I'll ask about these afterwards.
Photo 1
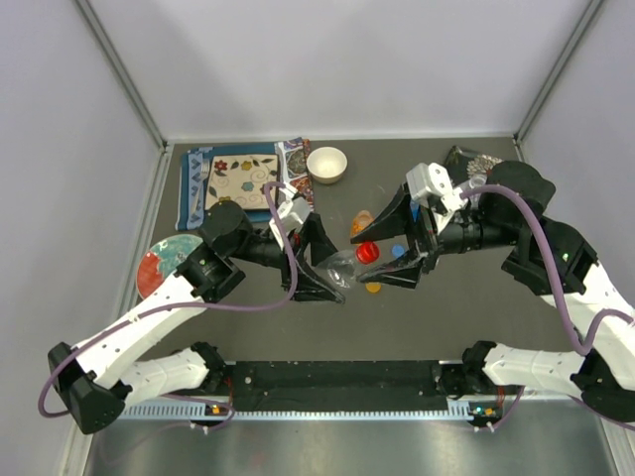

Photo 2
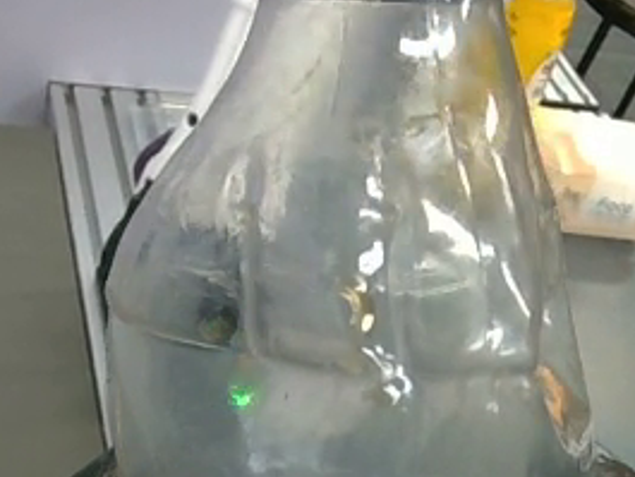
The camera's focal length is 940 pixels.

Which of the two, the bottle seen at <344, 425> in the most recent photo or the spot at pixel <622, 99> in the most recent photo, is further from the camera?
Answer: the spot at pixel <622, 99> in the most recent photo
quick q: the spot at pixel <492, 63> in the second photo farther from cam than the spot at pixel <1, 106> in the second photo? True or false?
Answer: false
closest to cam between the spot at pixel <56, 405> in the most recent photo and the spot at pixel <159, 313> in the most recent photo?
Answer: the spot at pixel <159, 313> in the most recent photo
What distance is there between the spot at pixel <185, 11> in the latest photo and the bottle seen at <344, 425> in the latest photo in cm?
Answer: 73.3 centimetres
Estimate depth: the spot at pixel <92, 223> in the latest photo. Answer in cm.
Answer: 68.9 centimetres
